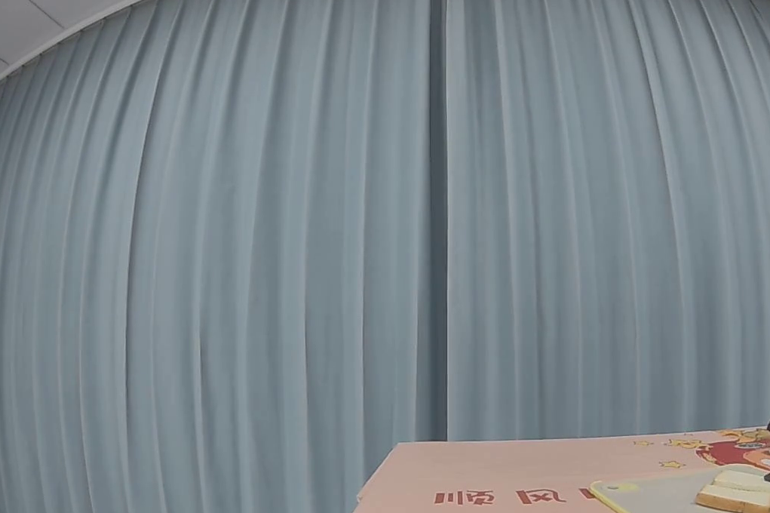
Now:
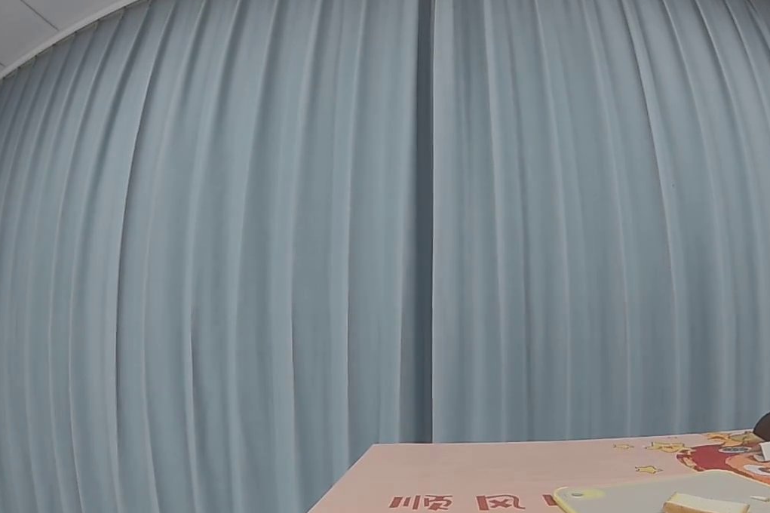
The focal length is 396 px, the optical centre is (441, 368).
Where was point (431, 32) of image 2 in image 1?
[443, 33]
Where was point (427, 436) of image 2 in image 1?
[443, 435]
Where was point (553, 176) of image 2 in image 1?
[565, 179]
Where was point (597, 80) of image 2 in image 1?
[607, 83]
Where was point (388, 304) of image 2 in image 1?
[402, 304]
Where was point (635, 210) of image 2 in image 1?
[644, 213]
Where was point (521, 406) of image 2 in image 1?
[533, 405]
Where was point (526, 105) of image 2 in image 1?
[537, 108]
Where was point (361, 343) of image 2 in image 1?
[375, 343]
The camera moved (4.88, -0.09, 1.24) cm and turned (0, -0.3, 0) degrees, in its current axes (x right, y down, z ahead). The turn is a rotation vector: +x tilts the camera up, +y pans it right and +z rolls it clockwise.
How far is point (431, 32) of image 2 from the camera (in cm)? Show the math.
Match in image 1: (443, 33)
Lens distortion: too large to triangulate
Depth by eye ≈ 122.8 cm
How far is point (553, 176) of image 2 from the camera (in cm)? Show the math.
Match in image 1: (565, 179)
Lens distortion: too large to triangulate
Depth by eye ≈ 121.1 cm
